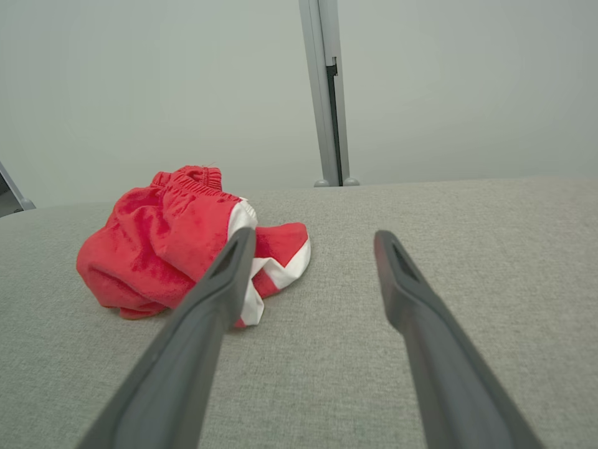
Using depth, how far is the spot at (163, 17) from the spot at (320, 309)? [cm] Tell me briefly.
The distance is about 67.3 centimetres.
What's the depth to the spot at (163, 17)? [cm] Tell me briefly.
The spot at (163, 17) sits about 60.7 centimetres away.
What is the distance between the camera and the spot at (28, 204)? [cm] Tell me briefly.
Maybe 100.4 centimetres.
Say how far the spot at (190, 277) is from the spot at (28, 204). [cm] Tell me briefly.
It comes to 113.6 centimetres.
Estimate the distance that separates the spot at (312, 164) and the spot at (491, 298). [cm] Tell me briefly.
Just about 54.4 centimetres.
